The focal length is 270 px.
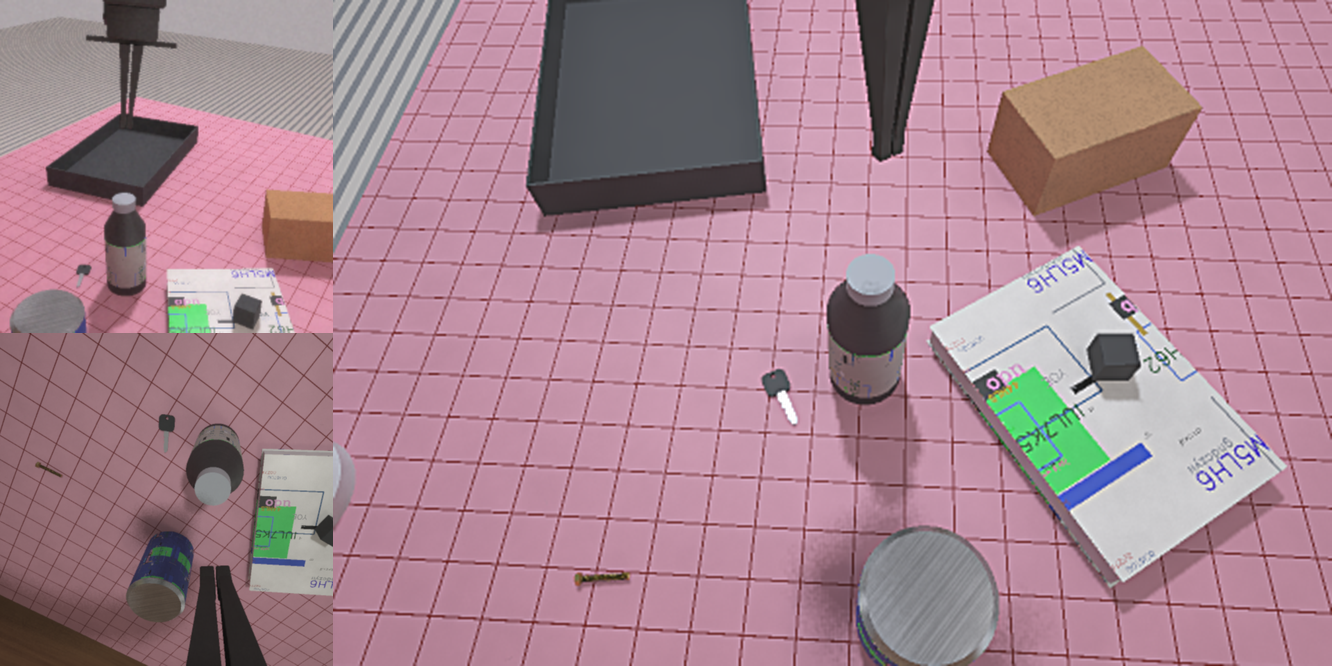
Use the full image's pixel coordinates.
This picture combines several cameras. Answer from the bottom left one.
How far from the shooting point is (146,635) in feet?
1.752

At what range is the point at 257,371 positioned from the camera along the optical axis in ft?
0.962

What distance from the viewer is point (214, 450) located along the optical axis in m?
0.237

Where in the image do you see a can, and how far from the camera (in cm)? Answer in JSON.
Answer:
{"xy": [161, 578], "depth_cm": 32.0}

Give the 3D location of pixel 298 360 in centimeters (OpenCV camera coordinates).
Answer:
(14.6, -15.5, 27.9)

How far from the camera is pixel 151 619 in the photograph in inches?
13.60

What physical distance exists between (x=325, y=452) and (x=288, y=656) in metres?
0.407

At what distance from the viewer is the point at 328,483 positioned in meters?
0.306

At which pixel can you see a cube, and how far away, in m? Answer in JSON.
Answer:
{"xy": [332, 531], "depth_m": 0.304}

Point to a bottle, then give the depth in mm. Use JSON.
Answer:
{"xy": [215, 464], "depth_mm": 227}

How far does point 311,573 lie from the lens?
1.205ft

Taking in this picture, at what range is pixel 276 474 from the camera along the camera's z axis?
315mm

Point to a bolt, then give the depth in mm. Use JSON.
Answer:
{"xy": [48, 470], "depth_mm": 401}

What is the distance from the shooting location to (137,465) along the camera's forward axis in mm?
376

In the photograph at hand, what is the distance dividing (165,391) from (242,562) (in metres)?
0.276

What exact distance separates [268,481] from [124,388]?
0.209 meters

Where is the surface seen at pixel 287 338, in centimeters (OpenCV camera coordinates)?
(13.0, -17.4, 27.3)

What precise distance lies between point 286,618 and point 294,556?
158 millimetres

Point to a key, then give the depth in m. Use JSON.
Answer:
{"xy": [166, 427], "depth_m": 0.341}

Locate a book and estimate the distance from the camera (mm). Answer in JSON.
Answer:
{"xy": [302, 507], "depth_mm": 326}
